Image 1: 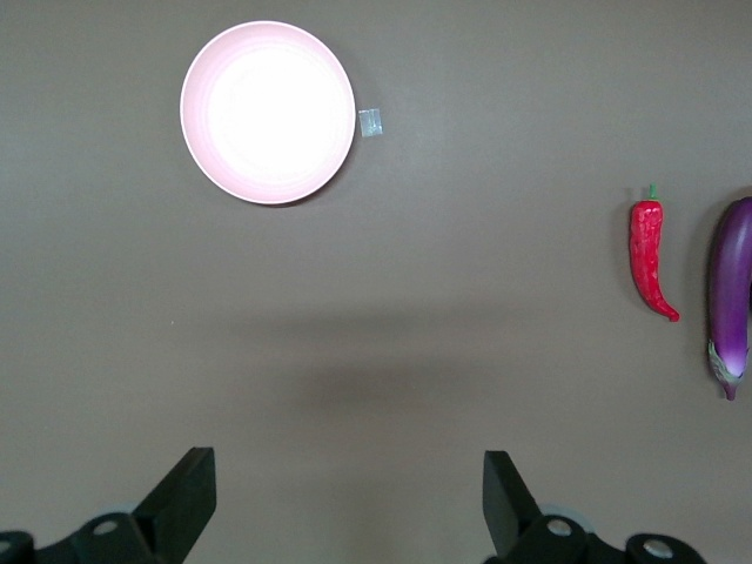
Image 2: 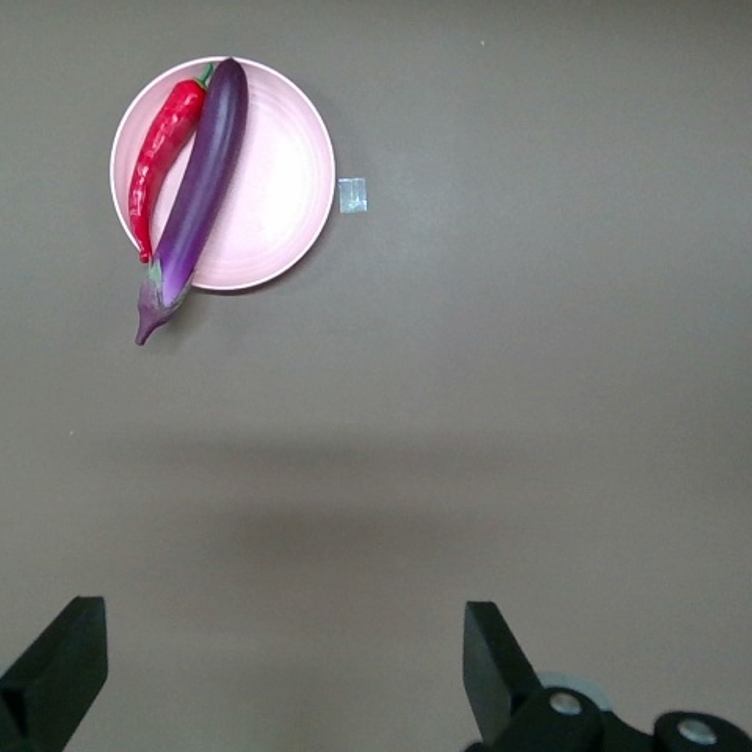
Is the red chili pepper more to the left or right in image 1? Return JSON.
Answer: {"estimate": "right"}
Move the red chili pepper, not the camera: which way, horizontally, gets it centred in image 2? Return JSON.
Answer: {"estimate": "right"}
